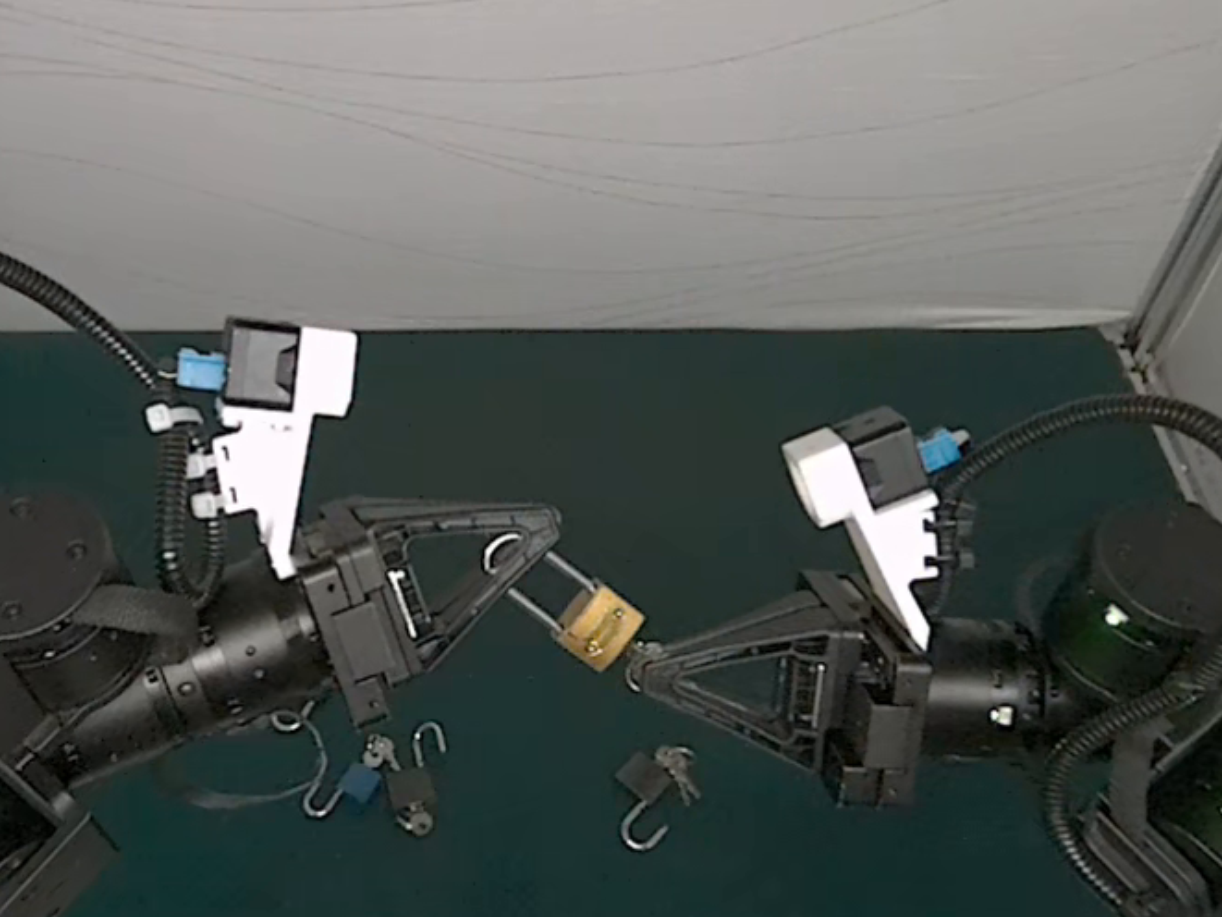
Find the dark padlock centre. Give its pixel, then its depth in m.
(415, 810), 0.942 m
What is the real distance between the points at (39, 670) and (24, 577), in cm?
3.0
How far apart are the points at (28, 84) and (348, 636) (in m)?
0.756
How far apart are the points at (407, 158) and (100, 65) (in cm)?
25.3
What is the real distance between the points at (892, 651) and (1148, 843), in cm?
11.6
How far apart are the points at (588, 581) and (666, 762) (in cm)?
46.2
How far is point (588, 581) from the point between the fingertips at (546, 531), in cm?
3.0
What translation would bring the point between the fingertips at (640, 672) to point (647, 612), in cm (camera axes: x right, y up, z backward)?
0.1, 2.6, 1.5
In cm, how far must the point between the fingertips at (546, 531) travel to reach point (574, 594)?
3.2
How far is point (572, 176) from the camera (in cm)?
115.3
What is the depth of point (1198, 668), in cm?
46.5
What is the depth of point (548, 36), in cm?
103.2
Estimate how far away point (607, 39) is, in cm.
103.5
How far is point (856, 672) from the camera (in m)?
0.537
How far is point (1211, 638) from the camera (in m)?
0.472
